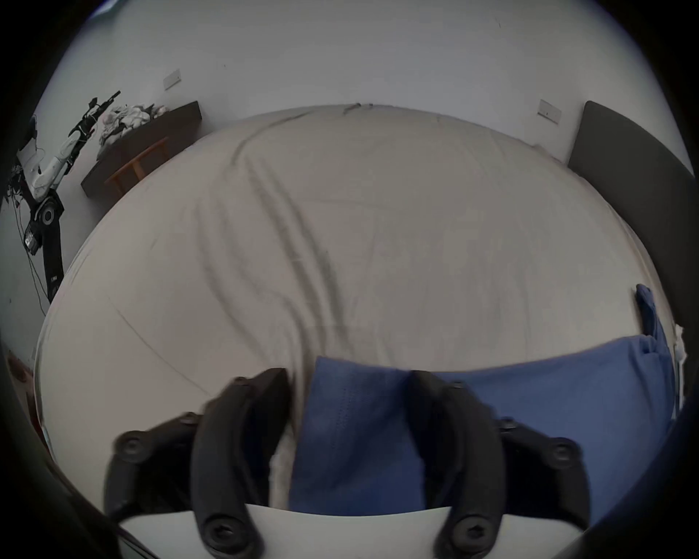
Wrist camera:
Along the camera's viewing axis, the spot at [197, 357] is 10.8 centimetres out.
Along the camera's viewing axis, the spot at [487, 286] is 14.0 centimetres out.
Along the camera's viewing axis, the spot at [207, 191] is 25.2 centimetres out.
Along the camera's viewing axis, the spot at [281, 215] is 19.5 centimetres out.
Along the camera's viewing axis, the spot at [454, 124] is 56.6 centimetres out.
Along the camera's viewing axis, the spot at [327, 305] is 13.3 centimetres out.
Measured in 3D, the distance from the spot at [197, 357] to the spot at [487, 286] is 21.8 centimetres.
